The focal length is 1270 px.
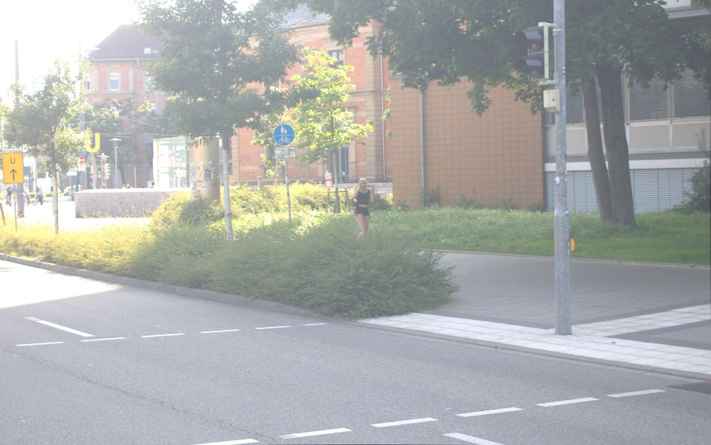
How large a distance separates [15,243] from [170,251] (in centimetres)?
1418

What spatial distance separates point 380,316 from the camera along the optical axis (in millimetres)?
15469

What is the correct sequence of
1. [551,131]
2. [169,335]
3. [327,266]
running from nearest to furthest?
[169,335], [327,266], [551,131]

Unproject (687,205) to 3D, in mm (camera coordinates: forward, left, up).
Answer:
(34387, -9068, 330)

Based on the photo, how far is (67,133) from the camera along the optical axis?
31561 millimetres

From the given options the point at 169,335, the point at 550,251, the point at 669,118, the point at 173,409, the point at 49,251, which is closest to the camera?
the point at 173,409

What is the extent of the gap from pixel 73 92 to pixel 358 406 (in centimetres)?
2178

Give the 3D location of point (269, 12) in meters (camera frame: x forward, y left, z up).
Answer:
(20.10, 1.33, 3.24)

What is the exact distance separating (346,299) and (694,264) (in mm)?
6692

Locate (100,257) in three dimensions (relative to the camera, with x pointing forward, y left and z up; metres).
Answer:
(24.65, 4.92, -0.77)

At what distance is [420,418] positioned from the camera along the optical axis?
8.90m

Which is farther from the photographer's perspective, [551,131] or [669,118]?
[551,131]

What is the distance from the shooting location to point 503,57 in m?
25.2

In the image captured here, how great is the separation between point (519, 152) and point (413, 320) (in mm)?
25708

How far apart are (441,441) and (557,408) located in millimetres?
1439

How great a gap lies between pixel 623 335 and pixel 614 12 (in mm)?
8893

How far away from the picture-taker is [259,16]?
20.2 meters

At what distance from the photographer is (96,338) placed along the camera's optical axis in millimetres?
14022

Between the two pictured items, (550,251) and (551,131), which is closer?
(550,251)

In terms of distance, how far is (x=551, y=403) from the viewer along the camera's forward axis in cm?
946

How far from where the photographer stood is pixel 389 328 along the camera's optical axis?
1467cm

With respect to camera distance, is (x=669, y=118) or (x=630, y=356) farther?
(x=669, y=118)

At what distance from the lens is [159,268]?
2158cm
